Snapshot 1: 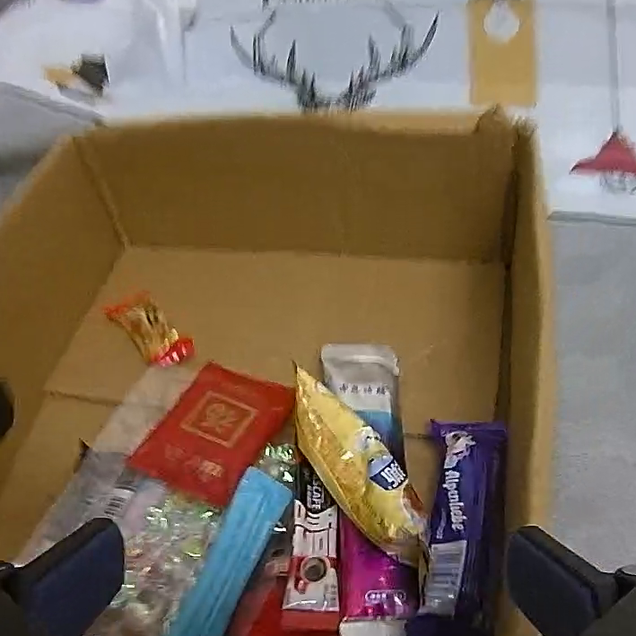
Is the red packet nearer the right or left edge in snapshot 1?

Left.

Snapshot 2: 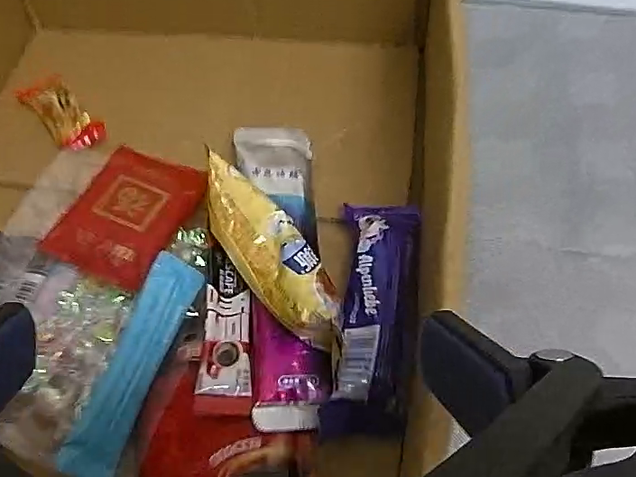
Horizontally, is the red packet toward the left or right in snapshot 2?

Left.

